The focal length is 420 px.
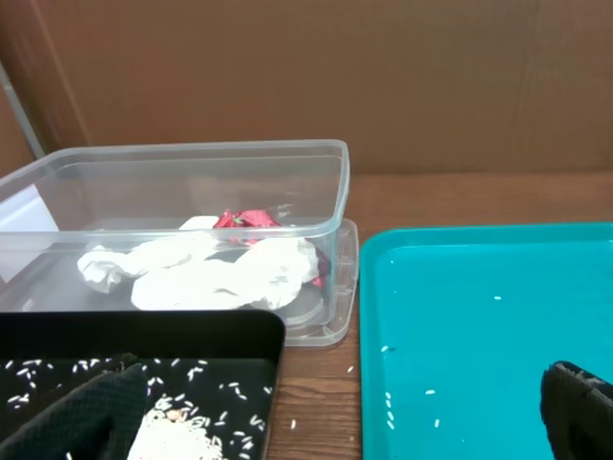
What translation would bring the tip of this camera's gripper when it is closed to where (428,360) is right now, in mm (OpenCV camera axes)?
(81, 62, 202)

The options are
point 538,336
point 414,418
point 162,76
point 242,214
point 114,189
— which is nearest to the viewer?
point 414,418

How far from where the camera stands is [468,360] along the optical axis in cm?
29.3

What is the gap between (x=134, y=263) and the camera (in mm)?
345

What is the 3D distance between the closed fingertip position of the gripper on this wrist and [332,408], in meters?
0.201

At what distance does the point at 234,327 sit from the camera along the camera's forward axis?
310 millimetres

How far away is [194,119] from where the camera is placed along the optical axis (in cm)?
62.7

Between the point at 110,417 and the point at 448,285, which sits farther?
the point at 448,285

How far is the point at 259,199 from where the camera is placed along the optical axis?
0.474m

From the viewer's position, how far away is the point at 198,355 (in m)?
0.325

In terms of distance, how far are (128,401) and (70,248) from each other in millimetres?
248

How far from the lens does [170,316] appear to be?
31.5 centimetres

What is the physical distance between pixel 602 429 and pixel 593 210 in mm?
496

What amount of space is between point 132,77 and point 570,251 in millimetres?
604

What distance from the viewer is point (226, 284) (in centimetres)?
33.9

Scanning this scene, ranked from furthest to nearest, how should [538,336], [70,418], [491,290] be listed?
[491,290] → [538,336] → [70,418]

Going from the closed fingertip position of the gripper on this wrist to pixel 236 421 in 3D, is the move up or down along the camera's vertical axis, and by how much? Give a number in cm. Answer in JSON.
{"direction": "down", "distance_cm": 9.0}

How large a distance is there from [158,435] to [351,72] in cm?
46.7

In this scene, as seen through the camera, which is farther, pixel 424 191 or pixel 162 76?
pixel 162 76

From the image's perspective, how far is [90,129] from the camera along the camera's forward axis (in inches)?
26.38

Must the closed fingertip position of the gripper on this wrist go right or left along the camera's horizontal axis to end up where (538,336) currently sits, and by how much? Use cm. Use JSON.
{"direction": "right", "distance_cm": 17.1}

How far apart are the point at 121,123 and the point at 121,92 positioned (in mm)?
48

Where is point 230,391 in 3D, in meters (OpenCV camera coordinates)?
(-0.052, 0.113, 0.295)

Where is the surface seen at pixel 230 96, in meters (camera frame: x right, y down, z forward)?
(-0.105, -0.188, 0.599)

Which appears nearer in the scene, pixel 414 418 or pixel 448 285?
pixel 414 418

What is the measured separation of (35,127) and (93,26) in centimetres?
20.5

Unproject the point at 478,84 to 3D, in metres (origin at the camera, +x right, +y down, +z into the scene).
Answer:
(0.228, -0.192, 0.529)
